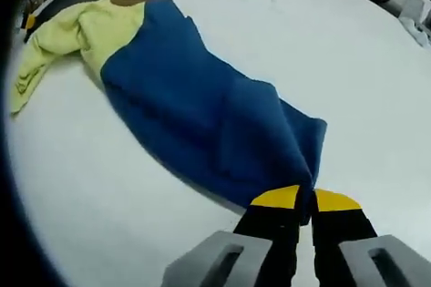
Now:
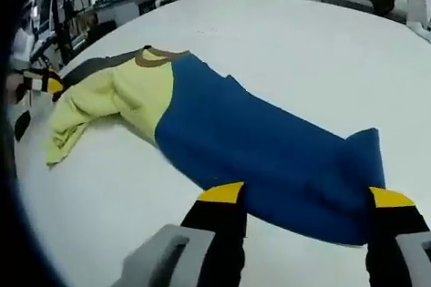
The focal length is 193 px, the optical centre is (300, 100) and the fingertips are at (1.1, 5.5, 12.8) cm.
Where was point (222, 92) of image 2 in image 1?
[182, 39]
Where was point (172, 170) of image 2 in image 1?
[113, 117]
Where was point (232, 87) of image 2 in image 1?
[192, 36]
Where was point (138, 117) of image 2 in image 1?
[92, 57]
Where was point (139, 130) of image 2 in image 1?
[91, 72]
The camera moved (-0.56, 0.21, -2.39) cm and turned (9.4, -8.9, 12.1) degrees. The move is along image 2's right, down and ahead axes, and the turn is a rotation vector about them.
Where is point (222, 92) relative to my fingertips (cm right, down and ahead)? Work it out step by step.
Match in image 1: (182, 39)
Lens distortion: too large to triangulate
Depth by eye ~ 22.4 cm
Right of the camera ~ -9.6 cm
Down from the camera ~ -1.0 cm
From the fingertips = (right, down, depth) - fingertips = (-9.6, -1.0, 22.4) - (1.1, 5.5, 12.8) = (-10.7, -6.5, 9.6) cm
Between the fingers? no
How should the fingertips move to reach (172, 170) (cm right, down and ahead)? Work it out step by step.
Match in image 1: (113, 117)
Lens distortion: too large to triangulate
Depth by eye ~ 14.1 cm
Right of the camera ~ -11.8 cm
Down from the camera ~ 6.5 cm
From the fingertips = (right, down, depth) - fingertips = (-11.8, 6.5, 14.1) - (1.1, 5.5, 12.8) = (-12.9, 1.0, 1.3) cm
Between the fingers? no
